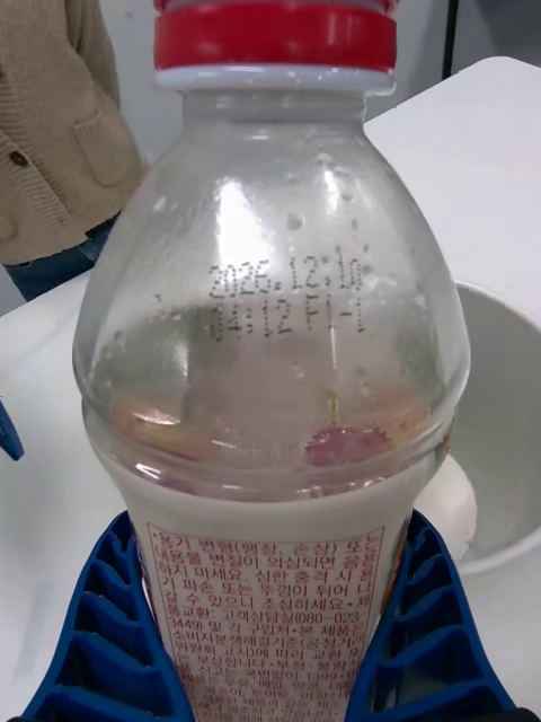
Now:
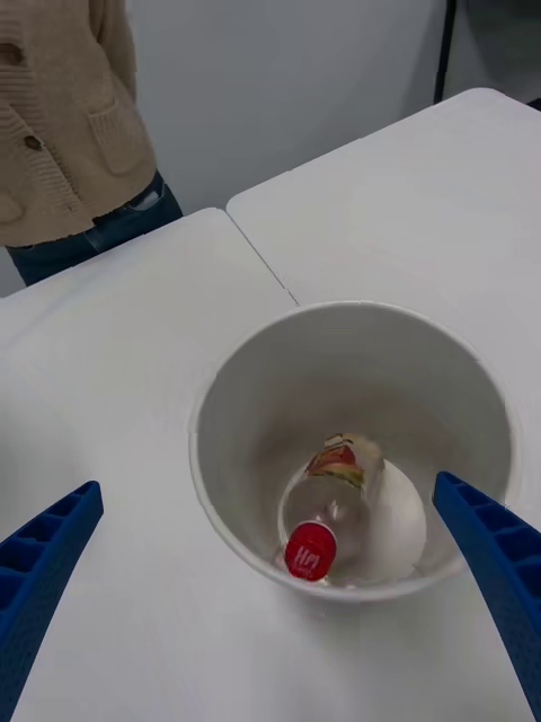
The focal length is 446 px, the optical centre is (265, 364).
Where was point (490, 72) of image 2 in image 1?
[500, 44]
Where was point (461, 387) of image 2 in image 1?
[513, 352]
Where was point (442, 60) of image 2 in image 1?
[449, 36]
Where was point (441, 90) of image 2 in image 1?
[449, 67]
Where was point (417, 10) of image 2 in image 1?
out of view
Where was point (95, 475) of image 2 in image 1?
hidden
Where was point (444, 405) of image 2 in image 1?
[494, 373]
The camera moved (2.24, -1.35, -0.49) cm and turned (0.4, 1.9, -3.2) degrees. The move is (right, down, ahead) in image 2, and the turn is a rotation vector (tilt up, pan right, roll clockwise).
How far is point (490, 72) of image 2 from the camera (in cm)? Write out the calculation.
In image 1: (500, 44)
Lens distortion: small
With the camera's turn undone = (500, 44) rotated by (-0.4, -1.9, 3.2) degrees = (497, 67)
Disparity in x = 497 - 490 = 7 px, too small to triangulate
Depth by eye ≈ 175.7 cm
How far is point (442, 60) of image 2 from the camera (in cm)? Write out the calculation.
In image 1: (449, 36)
Lens distortion: too large to triangulate
Depth by eye ≈ 166.6 cm
